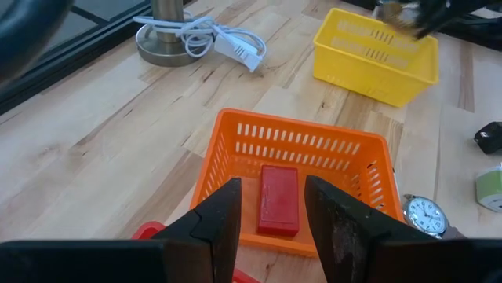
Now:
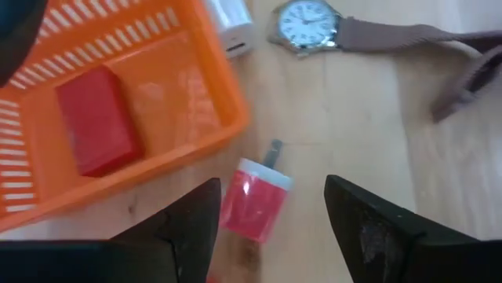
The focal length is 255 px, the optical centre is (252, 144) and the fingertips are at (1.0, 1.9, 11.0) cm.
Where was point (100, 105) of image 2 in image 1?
[290, 191]
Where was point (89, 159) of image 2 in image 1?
[267, 219]
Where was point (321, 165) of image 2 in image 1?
out of view
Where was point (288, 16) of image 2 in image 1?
[414, 205]
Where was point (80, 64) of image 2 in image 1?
[283, 159]
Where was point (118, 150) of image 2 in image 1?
[286, 224]
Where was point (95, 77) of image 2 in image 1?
[289, 171]
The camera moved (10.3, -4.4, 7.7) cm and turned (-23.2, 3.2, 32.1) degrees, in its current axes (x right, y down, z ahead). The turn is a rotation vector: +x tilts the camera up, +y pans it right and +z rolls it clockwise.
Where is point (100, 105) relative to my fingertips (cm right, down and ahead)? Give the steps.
Same point in image 1: (290, 191)
Lens distortion: small
Without the rotation = (290, 191) rotated by (23.2, -3.2, -32.1) degrees = (267, 68)
Shift in x = 267 - 100 = 167 px
Pixels from centre = 267 - 252 = 15 px
Depth = (focal length · move right - pixels from centre · move ahead) / shift = (255 · 10.3 - 15 · 7.7) / 167 = (2626.5 - 115.5) / 167 = 2511 / 167 = 15.0 cm
Right of the camera = (x - centre x) · depth / focal length = (100 - 252) · 15.0 / 255 = -8.9 cm
Down from the camera = (y - centre y) · depth / focal length = (105 - 144) · 15.0 / 255 = -2.3 cm
From the fingertips = (right, down, depth) - fingertips = (-8.9, -2.3, 15.0) - (1.0, 1.9, 11.0) = (-9.9, -4.2, 4.0) cm
Between the fingers? no
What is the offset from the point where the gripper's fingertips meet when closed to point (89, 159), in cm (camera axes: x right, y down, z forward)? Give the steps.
Same point in image 1: (267, 219)
Lens distortion: small
Without the rotation = (267, 219) rotated by (23.2, -3.2, -32.1) degrees = (261, 104)
Shift in x = 261 - 89 = 172 px
Pixels from centre = 261 - 252 = 9 px
Depth = (focal length · move right - pixels from centre · move ahead) / shift = (255 · 10.3 - 9 · 7.7) / 172 = (2626.5 - 69.3) / 172 = 2557.2 / 172 = 14.9 cm
Right of the camera ≈ -9.7 cm
Down from the camera ≈ 0.9 cm
From the fingertips = (right, down, depth) - fingertips = (-9.7, 0.9, 14.9) - (1.0, 1.9, 11.0) = (-10.7, -1.0, 3.9) cm
Between the fingers? no
